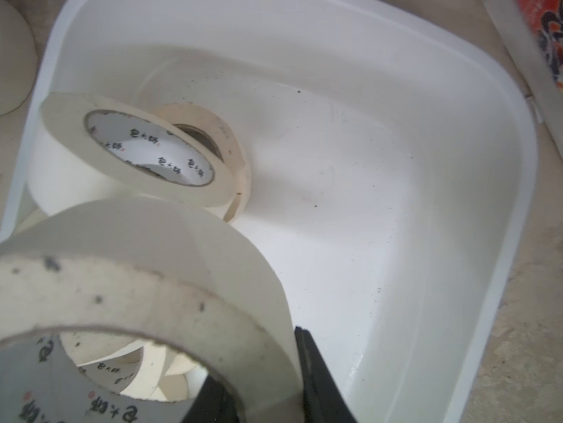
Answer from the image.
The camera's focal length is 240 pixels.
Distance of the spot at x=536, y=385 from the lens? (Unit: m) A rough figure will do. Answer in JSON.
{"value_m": 0.26}
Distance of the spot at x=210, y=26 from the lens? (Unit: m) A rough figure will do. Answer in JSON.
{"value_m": 0.20}
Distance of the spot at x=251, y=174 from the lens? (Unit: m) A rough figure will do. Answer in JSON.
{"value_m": 0.24}
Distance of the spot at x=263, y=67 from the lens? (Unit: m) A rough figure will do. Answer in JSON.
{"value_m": 0.24}
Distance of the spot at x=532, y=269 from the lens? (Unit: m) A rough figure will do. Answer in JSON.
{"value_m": 0.25}
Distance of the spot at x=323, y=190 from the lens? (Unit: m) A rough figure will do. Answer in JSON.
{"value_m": 0.25}
